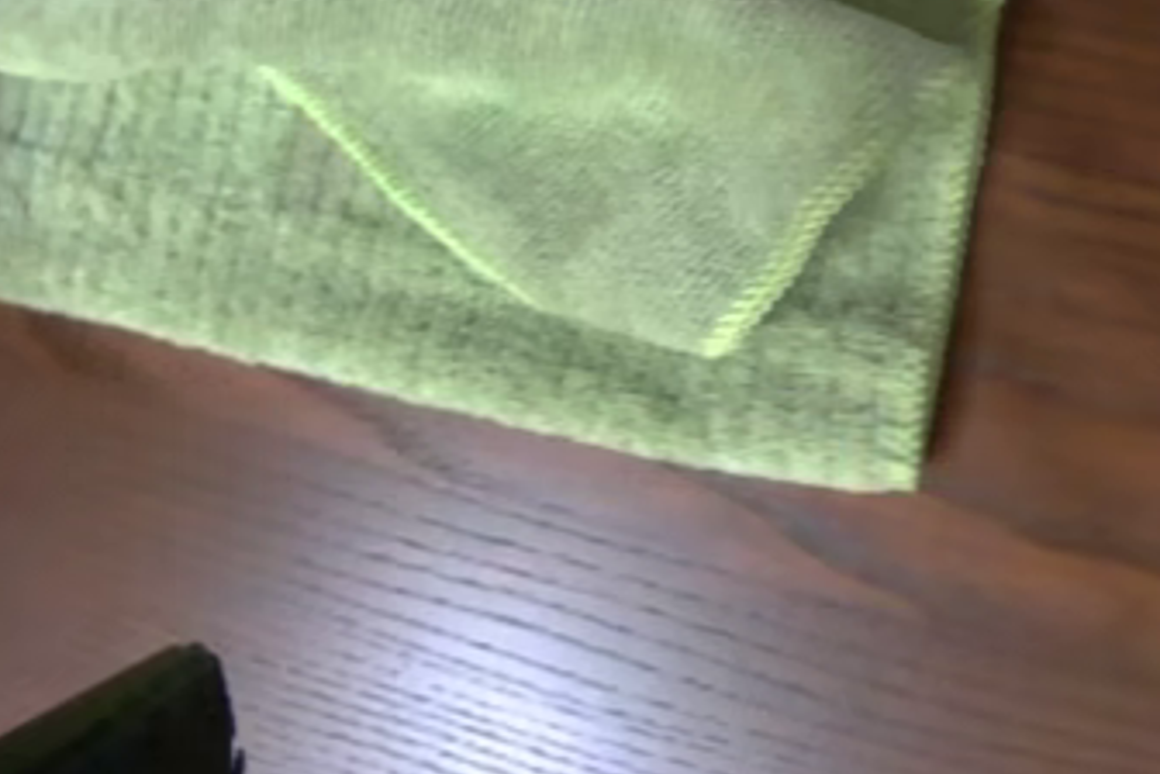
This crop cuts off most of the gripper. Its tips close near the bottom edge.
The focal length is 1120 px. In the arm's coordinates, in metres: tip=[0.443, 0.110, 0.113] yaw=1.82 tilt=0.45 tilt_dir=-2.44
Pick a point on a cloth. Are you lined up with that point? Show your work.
Cloth: pixel (440, 98)
Going straight down, the gripper lands at: (853, 509)
Error right in the image ≈ -0.082 m
Error up in the image ≈ 0.080 m
Image right, in the arm's axes = (cos(yaw), sin(yaw)) = (cos(1.82), sin(1.82)) = (-0.247, 0.969)
Image up, in the arm's axes = (-sin(yaw), cos(yaw)) = (-0.969, -0.247)
Move = error right * image right + error up * image up = -0.082 * (-0.247, 0.969) + 0.080 * (-0.969, -0.247) = (-0.057, -0.099) m
Target = tip + move = (0.443, 0.110) + (-0.057, -0.099) = (0.386, 0.011) m
Length of the move = sqrt((-0.057)^2 + (-0.099)^2) = 0.114 m
Lined up (within 0.02 m)? 0.114 >= 0.02, so no
